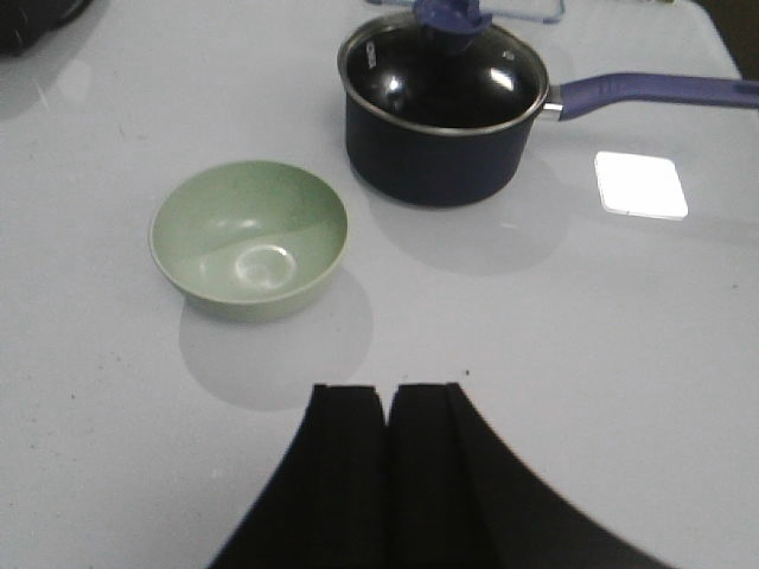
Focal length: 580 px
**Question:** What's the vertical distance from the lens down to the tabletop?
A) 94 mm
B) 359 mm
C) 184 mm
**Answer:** B) 359 mm

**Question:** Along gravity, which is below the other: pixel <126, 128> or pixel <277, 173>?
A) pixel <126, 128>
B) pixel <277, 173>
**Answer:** A) pixel <126, 128>

